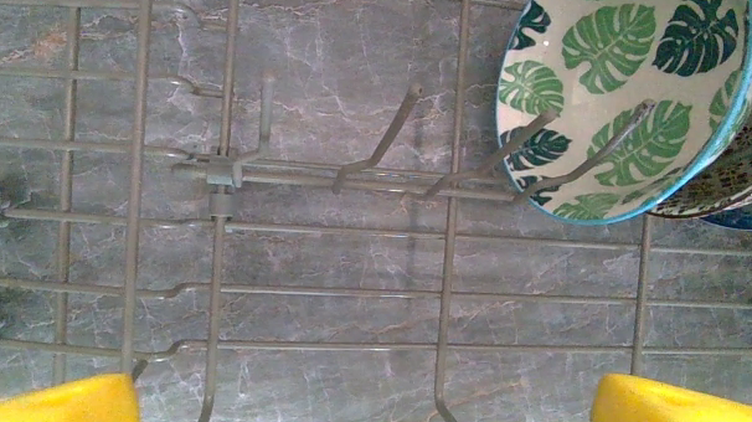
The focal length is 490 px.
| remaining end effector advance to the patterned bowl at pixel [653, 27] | 6.5 in |
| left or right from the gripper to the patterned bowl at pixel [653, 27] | right |
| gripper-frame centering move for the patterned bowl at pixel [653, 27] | right: 5.1 in, up: 2.1 in |
